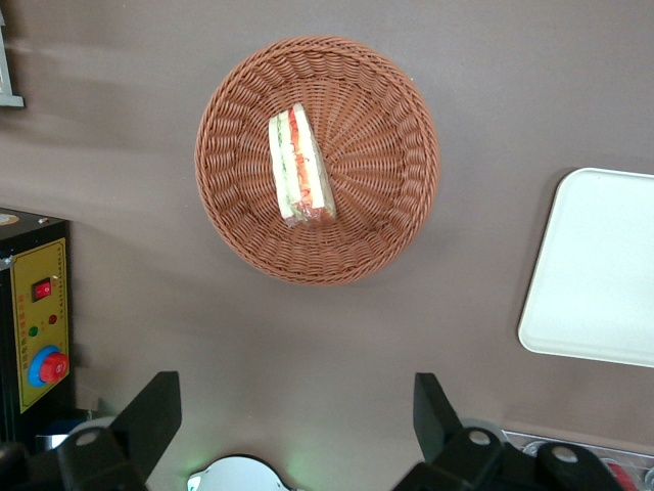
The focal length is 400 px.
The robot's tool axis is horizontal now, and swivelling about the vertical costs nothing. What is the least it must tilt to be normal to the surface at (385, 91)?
About 25°
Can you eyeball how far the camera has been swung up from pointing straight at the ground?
About 17°
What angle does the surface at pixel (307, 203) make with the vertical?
About 65°
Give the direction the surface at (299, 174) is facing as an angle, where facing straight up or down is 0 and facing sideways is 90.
About 44°
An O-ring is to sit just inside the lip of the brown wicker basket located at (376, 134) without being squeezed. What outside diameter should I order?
About 27.3 cm
